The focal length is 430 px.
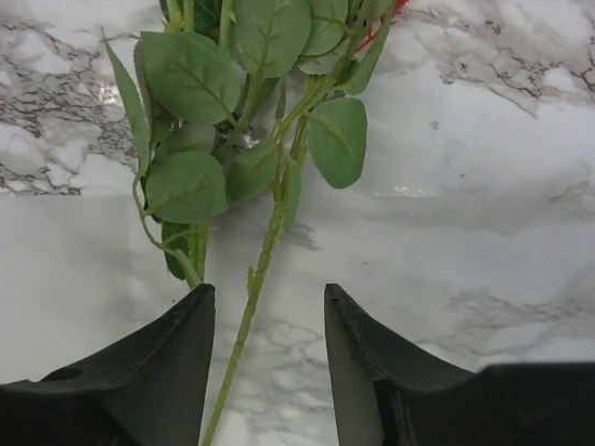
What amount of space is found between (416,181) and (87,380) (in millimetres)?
175

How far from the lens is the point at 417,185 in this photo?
0.687ft

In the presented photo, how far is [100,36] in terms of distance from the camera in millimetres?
206

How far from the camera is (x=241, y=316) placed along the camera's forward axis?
220 mm

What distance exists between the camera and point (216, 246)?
0.216 m

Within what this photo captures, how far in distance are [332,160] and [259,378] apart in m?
0.127

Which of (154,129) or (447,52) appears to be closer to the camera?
(154,129)

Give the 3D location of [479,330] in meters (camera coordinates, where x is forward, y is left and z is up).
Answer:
(0.217, -0.093, -0.055)

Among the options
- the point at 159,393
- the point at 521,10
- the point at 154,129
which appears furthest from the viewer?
the point at 521,10

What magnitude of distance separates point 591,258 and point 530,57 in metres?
0.101

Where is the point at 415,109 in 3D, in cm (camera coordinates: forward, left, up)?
(20.5, -5.6, 5.4)

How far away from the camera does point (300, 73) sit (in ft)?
0.657

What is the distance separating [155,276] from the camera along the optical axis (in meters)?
0.220

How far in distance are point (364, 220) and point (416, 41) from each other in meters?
0.087

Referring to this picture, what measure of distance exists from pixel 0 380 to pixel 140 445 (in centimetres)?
21.9

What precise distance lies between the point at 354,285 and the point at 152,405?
150 millimetres

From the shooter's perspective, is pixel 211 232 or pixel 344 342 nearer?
pixel 344 342

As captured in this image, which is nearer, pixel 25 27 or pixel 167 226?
pixel 167 226

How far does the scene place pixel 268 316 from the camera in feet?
0.722

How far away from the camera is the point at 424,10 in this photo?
200 mm

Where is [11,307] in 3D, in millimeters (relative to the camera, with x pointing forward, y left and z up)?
(225, 157, -47)

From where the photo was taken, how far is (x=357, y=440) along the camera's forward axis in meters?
0.082

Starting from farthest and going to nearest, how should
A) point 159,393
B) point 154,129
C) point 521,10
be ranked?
1. point 521,10
2. point 154,129
3. point 159,393
